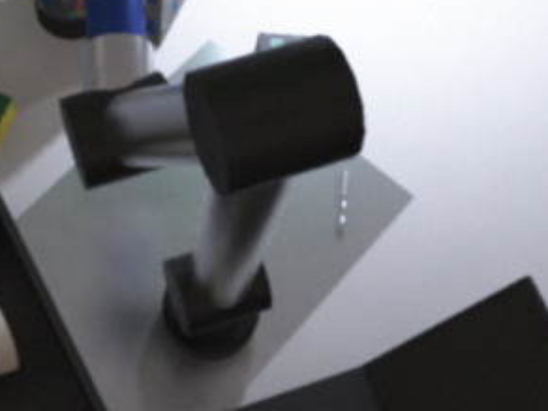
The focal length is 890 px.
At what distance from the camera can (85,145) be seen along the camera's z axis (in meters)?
0.653

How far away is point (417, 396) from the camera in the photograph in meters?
0.869

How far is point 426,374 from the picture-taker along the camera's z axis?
860 mm

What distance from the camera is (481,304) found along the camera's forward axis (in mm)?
815

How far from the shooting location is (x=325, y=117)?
0.492 m
